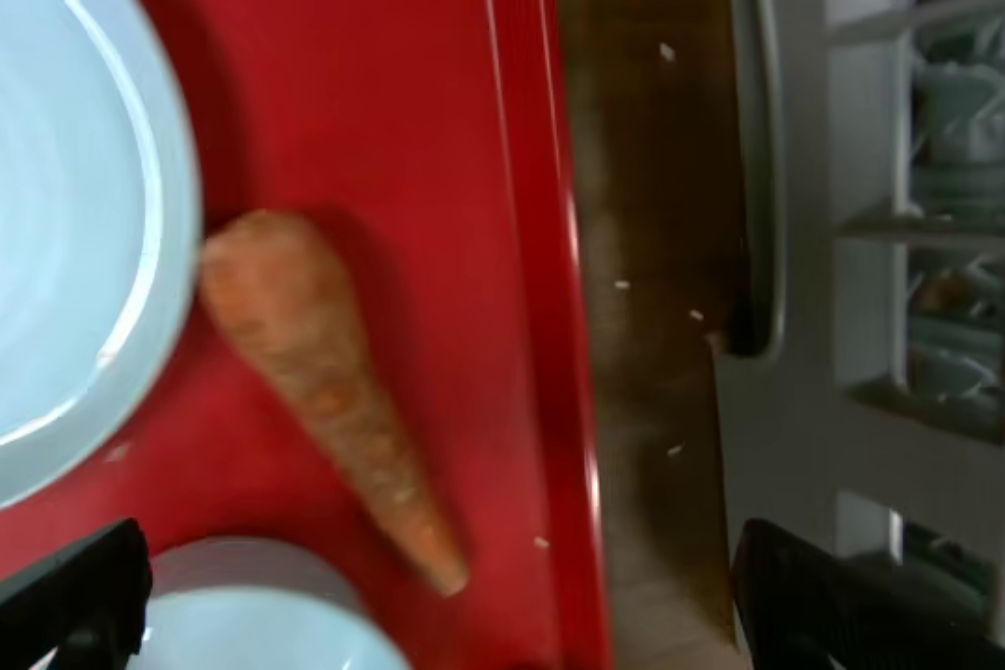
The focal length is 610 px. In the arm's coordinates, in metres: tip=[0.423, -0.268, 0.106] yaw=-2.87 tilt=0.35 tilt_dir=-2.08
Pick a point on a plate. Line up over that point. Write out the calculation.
Plate: pixel (25, 207)
Where the gripper would land: (371, 394)
Gap right in the image ≈ -0.091 m
Gap up in the image ≈ 0.051 m
Image right, in the arm's axes = (cos(yaw), sin(yaw)) = (cos(-2.87), sin(-2.87)) = (-0.963, -0.268)
Image up, in the arm's axes = (-sin(yaw), cos(yaw)) = (0.268, -0.963)
Move = gap right × image right + gap up × image up = -0.091 × (-0.963, -0.268) + 0.051 × (0.268, -0.963) = (0.101, -0.025) m
Target = tip + move = (0.423, -0.268) + (0.101, -0.025) = (0.524, -0.293) m
Length of the move = √(0.101² + (-0.025)²) = 0.104 m
Lined up already (within 0.02 m)? 0.104 ≥ 0.02, so no
